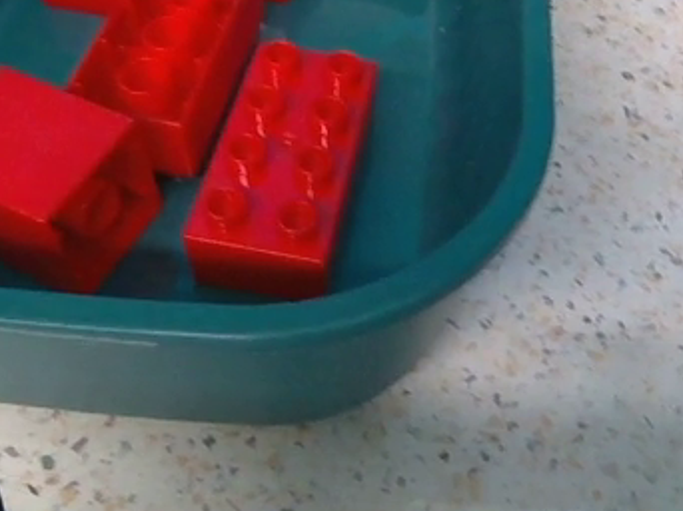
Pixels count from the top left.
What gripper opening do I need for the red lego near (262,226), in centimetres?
3.3 cm, roughly.
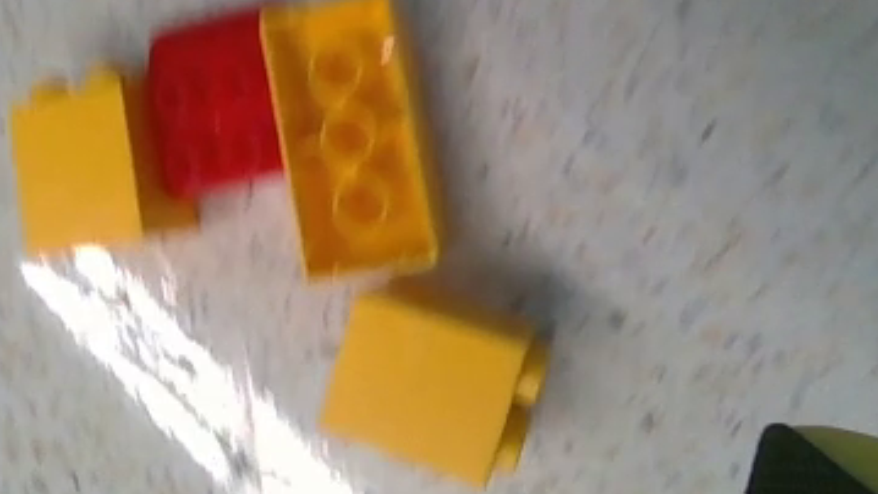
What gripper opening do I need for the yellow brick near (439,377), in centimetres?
4.4 cm, roughly.
